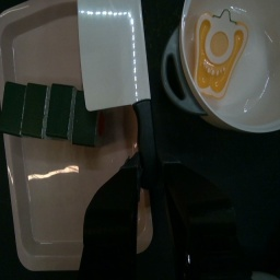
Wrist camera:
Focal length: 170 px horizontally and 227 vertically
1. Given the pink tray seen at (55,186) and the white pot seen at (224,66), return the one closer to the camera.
white pot
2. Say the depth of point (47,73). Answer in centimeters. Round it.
20
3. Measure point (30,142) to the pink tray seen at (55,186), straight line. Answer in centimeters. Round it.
5
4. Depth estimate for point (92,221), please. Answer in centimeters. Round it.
7
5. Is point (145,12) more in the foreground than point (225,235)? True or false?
False.
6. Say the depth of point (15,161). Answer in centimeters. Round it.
19
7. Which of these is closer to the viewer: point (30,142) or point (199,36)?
point (199,36)
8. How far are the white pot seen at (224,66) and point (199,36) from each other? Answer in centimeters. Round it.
3
